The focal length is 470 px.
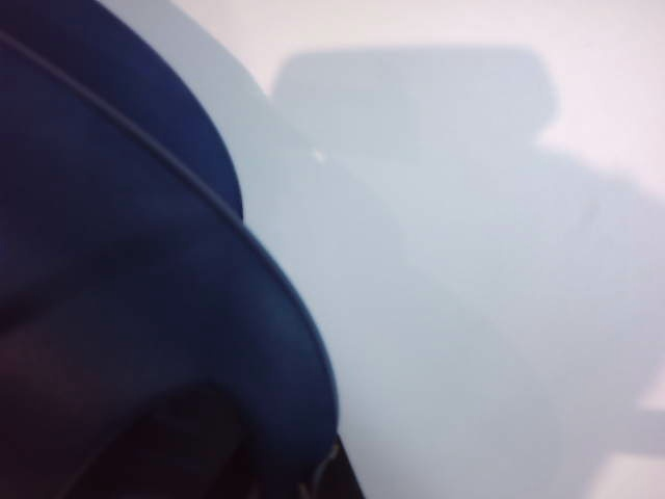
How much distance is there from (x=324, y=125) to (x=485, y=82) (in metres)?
0.054

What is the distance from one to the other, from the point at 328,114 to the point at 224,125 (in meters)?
0.038

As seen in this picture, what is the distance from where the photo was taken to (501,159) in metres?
0.151

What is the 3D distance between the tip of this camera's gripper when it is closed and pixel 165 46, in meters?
0.146

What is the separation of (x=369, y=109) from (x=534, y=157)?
55 mm

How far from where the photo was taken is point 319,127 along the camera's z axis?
16.3cm

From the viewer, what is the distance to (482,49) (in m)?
0.152

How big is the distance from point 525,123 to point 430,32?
1.69 inches

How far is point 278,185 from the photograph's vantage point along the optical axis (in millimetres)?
166

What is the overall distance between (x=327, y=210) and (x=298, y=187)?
0.013 m

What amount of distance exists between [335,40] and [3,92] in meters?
0.107

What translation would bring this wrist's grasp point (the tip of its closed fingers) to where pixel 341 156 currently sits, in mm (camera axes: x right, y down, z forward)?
(10, -68, 66)

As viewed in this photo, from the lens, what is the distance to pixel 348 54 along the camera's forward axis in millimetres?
161

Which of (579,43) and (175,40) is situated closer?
(579,43)

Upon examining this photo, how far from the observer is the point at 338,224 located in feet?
0.530

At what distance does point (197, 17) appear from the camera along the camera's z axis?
17.2 centimetres

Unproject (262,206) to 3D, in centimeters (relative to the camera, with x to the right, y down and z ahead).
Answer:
(-2.7, -1.5, 16.7)

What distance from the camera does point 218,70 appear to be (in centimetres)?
17.0

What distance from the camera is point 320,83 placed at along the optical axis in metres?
0.163

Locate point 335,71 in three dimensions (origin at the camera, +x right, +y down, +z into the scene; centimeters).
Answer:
(-0.1, -6.0, 16.2)

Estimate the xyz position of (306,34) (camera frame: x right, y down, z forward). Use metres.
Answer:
(-0.011, -0.074, 0.165)

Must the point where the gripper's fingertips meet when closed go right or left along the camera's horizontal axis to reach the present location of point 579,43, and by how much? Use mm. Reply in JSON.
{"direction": "right", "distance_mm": 83}
